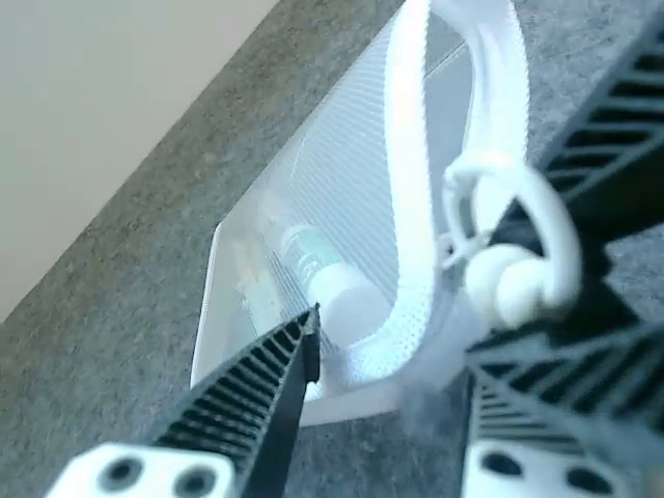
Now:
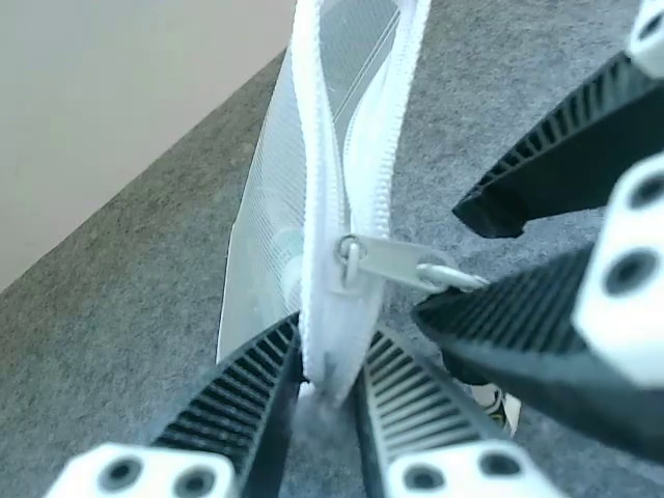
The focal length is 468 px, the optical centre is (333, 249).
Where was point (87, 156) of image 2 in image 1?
[51, 190]
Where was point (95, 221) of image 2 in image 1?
[71, 254]
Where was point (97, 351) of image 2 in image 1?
[85, 385]
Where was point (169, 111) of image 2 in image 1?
[128, 133]
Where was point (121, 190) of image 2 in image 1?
[93, 219]
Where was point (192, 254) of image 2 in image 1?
[167, 274]
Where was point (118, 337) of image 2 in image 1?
[104, 368]
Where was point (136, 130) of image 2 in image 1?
[97, 156]
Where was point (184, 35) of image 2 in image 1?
[129, 54]
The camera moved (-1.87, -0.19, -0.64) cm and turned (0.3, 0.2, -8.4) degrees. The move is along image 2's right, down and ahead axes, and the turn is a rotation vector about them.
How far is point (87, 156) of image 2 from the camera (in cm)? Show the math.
Match in image 1: (51, 190)
Lens distortion: small
With the camera's turn undone = (51, 190) rotated by (-0.3, -0.2, 8.4) degrees = (61, 152)
Shift in x = 61 − 87 = -26 px
Pixels from centre = 61 − 333 = -272 px
Depth = (focal length × move right − pixels from centre × move ahead) / shift = (468 × (-1.87) − (-272) × (-0.64)) / (-26) = (-875.16 − 174.08) / (-26) = -1049.24 / (-26) = 40.4 cm
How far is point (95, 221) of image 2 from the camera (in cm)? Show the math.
Match in image 1: (71, 254)
Lens distortion: small
With the camera's turn undone = (71, 254) rotated by (-0.3, -0.2, 8.4) degrees = (71, 218)
Shift in x = 71 − 95 = -24 px
Pixels from centre = 71 − 333 = -262 px
Depth = (focal length × move right − pixels from centre × move ahead) / shift = (468 × (-1.87) − (-262) × (-0.64)) / (-24) = (-875.16 − 167.68) / (-24) = -1042.84 / (-24) = 43.5 cm
